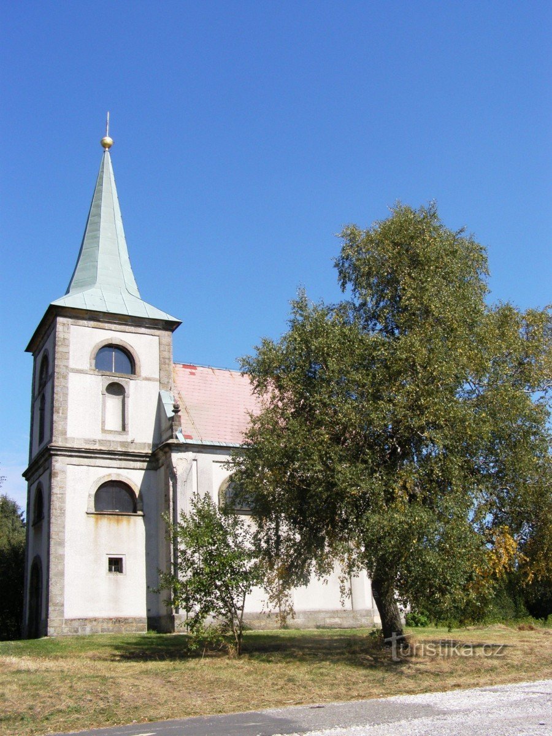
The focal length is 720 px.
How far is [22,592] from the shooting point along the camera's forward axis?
119 feet

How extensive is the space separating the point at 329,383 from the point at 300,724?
8.75 m

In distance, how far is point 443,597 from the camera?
1558 centimetres

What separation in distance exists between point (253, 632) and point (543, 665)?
11673mm

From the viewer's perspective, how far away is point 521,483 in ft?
56.7

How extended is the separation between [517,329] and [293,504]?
783 cm

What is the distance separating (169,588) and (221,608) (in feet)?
4.62

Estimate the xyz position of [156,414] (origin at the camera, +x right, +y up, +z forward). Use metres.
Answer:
(-4.79, -1.88, 28.92)

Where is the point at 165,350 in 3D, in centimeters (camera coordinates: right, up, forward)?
(-462, 73, 3011)

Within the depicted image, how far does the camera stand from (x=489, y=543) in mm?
17250

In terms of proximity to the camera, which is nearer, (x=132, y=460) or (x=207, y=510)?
(x=207, y=510)

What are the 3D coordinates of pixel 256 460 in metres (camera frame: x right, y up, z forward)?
(-0.50, -2.39, 18.69)

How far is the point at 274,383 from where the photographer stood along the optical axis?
63.2ft

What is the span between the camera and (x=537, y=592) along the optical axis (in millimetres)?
26234

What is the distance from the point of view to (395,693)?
1359 cm

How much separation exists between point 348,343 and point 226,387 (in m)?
14.1

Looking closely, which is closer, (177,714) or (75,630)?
(177,714)

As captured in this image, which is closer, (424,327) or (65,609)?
(424,327)

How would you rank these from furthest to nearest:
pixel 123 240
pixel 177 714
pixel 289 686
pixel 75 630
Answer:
pixel 123 240 → pixel 75 630 → pixel 289 686 → pixel 177 714

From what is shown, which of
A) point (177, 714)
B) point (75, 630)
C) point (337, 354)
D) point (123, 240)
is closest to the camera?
point (177, 714)

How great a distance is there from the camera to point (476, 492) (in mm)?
17156

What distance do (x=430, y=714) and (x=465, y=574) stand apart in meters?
5.17

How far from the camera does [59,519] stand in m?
25.8
